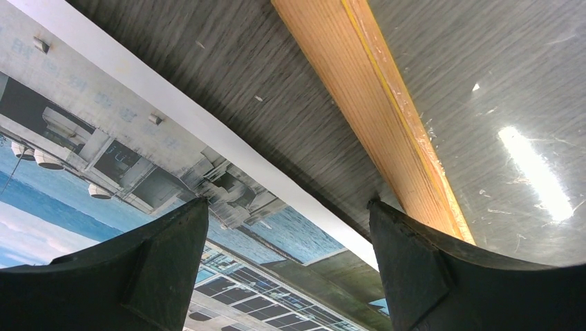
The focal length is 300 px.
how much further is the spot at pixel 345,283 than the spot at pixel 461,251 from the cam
about 12.1 centimetres
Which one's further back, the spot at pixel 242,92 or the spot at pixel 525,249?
the spot at pixel 525,249
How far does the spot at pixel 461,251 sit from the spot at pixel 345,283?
about 13.4 centimetres
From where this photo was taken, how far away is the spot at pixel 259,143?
about 12.7 centimetres
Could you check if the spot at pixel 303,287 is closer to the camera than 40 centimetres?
yes
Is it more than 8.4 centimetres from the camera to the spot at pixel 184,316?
yes
